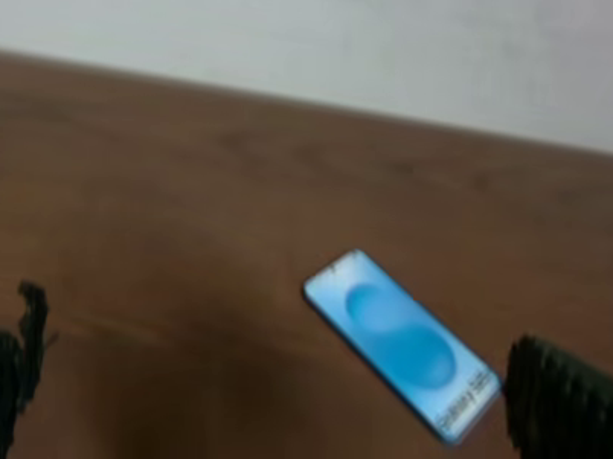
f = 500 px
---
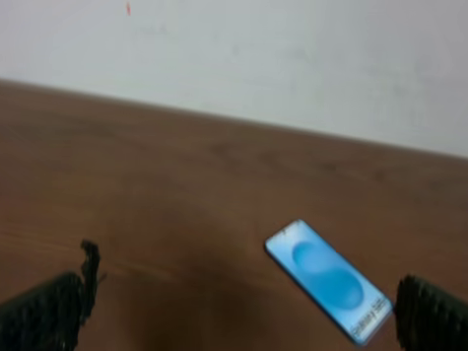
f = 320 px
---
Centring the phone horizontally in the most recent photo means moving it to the left.
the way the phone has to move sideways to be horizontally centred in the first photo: left.
